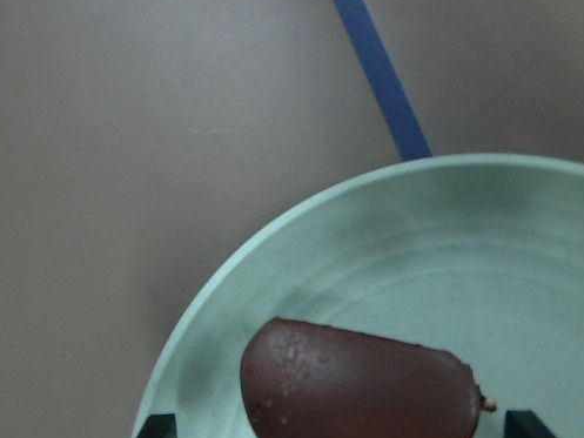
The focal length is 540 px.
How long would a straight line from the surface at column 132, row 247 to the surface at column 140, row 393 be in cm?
5.3 cm

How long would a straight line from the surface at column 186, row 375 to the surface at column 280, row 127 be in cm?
9.2 cm

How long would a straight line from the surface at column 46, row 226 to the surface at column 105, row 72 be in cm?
6.6 cm

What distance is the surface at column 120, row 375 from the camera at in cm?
19.2 cm

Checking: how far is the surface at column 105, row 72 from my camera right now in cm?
22.0 cm

